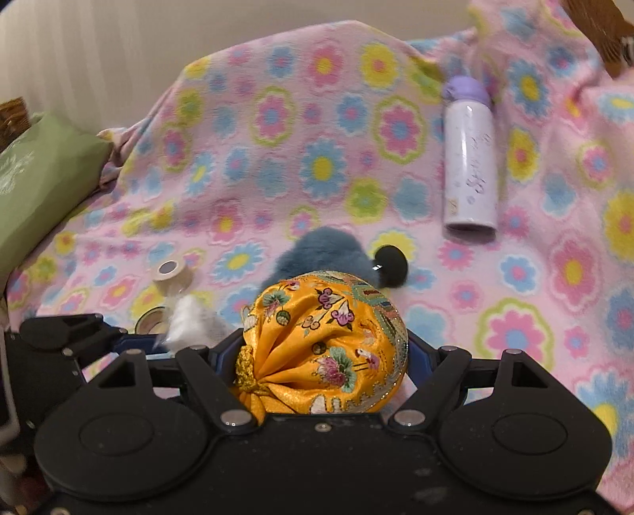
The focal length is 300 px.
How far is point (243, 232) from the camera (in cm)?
38.7
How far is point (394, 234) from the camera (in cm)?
33.1
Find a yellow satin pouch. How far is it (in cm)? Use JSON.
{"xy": [327, 340], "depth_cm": 10.6}
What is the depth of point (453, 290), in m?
0.25
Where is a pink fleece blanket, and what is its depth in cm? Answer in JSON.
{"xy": [280, 136], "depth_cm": 35.7}
